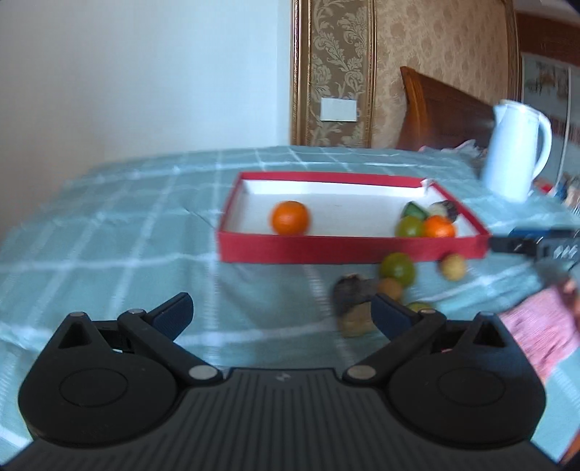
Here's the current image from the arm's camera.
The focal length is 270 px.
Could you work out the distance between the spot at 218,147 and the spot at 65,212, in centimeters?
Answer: 62.9
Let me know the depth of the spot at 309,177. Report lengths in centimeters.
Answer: 40.9
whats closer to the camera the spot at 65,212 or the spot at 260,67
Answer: spot at 65,212
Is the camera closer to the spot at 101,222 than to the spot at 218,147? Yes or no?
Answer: yes
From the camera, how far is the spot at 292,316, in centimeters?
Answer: 20.2
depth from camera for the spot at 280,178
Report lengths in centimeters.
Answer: 40.8
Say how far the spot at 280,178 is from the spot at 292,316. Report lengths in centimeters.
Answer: 25.2
